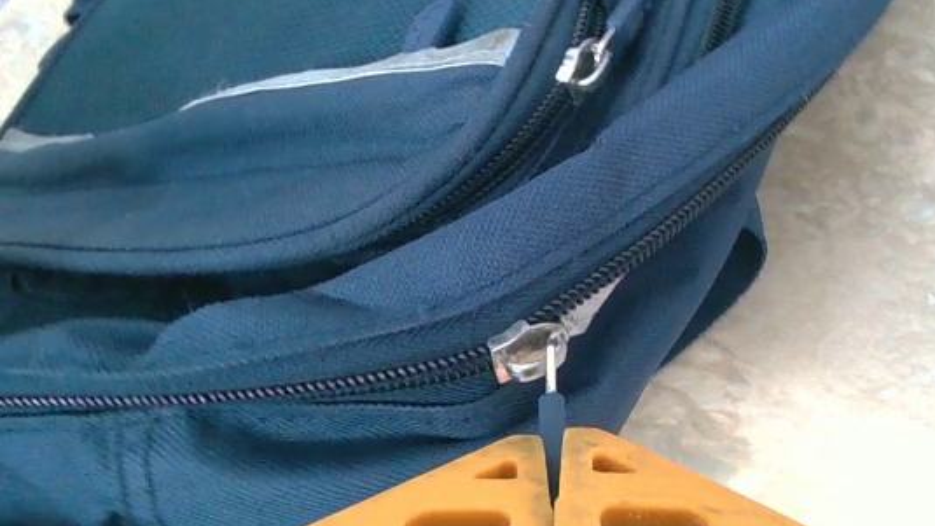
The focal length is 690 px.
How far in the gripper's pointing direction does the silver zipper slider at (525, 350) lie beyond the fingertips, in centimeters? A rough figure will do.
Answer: 2 centimeters
